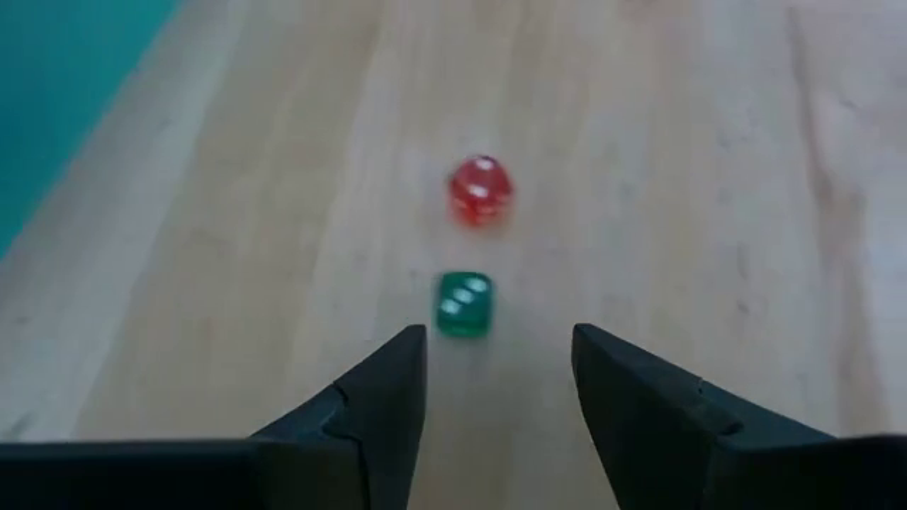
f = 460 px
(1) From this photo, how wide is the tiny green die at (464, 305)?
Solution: 0.014 meters
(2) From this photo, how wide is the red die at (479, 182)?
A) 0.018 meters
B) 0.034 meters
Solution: A) 0.018 meters
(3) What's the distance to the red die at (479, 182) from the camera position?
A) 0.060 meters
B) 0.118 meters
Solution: B) 0.118 meters
